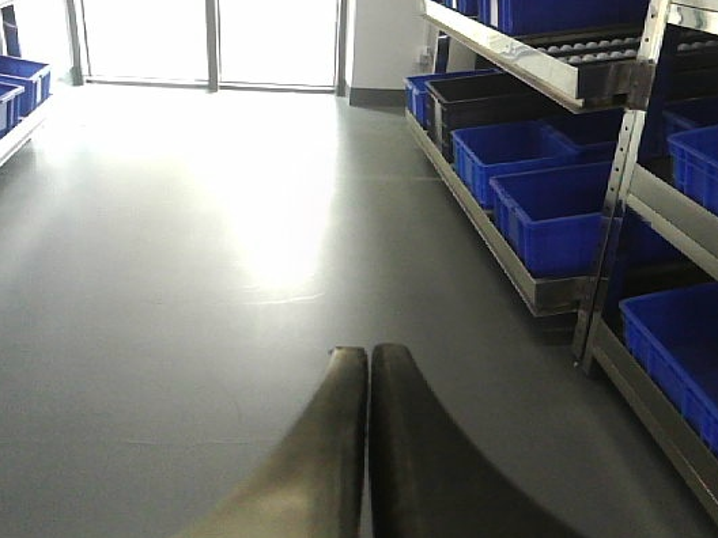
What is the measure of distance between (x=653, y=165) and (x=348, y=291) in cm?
95.1

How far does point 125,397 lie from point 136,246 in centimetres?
81.6

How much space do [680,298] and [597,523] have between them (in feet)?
1.697

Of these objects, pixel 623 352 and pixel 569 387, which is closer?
pixel 623 352

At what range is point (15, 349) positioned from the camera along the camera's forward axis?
174.5 centimetres

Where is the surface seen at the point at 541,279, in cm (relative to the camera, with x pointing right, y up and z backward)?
(46.7, -2.6, -172.7)

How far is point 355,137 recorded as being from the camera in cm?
349.7

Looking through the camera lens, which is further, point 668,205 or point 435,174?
point 435,174

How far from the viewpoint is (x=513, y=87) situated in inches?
105.53

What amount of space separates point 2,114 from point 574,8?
2.034 m

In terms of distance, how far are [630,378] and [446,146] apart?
128.6 centimetres

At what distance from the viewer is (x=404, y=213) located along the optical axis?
2.617m

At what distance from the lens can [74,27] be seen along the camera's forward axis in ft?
13.393

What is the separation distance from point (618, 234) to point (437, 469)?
1.591m

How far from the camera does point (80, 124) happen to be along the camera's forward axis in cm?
353.6

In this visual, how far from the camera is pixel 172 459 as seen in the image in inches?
56.04

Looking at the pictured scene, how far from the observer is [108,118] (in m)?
3.659

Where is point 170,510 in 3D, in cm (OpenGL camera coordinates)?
(-35.2, -45.1, -130.8)

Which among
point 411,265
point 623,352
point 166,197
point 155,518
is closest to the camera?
point 155,518

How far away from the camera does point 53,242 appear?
7.535 feet

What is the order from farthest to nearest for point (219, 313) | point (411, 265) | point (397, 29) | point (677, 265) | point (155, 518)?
1. point (397, 29)
2. point (411, 265)
3. point (219, 313)
4. point (677, 265)
5. point (155, 518)

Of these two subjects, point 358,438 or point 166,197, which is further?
point 166,197

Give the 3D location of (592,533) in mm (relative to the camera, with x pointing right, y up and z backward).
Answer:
(434, -491, -1293)
